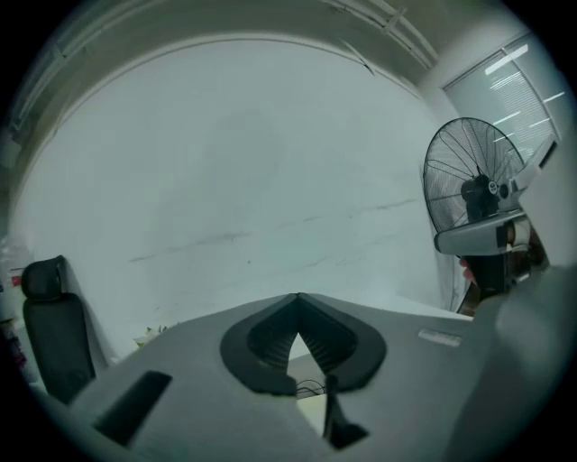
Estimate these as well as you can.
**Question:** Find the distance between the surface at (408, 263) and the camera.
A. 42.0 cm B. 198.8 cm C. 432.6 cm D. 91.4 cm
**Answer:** A. 42.0 cm

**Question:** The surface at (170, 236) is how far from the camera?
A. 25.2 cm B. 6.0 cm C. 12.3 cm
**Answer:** A. 25.2 cm

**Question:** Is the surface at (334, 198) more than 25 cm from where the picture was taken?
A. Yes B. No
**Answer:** A. Yes

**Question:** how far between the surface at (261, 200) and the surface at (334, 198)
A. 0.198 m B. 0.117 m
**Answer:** A. 0.198 m

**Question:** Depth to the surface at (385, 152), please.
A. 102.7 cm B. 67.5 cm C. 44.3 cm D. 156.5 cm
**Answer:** C. 44.3 cm

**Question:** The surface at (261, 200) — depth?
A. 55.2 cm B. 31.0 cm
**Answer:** B. 31.0 cm

